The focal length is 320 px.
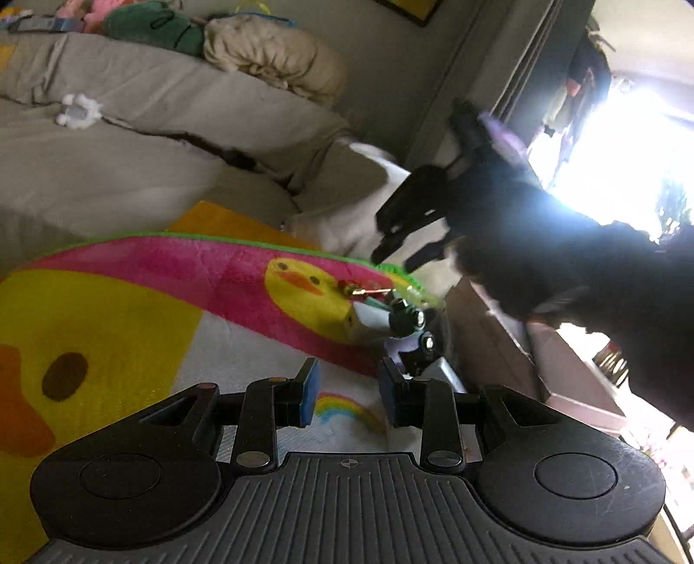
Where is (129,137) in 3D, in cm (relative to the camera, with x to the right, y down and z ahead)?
(-53.7, -36.7, 60.5)

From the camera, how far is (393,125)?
100.9 centimetres

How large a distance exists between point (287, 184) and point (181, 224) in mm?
635

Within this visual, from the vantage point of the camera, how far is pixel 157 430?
0.207ft

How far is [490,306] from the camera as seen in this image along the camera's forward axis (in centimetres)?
29.5

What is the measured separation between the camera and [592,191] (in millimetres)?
1976

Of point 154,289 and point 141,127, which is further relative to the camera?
point 141,127

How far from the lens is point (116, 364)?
0.407ft

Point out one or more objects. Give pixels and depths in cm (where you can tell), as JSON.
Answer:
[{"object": "grey sofa", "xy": [130, 143], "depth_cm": 57.6}, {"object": "glaring window", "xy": [620, 143]}, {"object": "duck-print mat", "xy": [130, 304], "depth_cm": 16.1}]

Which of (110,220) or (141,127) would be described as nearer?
(110,220)

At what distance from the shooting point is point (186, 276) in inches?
8.31

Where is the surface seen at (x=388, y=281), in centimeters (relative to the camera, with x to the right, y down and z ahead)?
(5.3, -0.6, 41.4)

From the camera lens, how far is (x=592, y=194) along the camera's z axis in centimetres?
197.1

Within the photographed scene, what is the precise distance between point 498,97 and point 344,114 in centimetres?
50.8

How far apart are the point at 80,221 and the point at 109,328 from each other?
0.325m

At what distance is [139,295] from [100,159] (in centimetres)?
50.9

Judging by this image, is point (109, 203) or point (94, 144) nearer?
point (109, 203)

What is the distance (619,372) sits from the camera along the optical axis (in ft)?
3.876
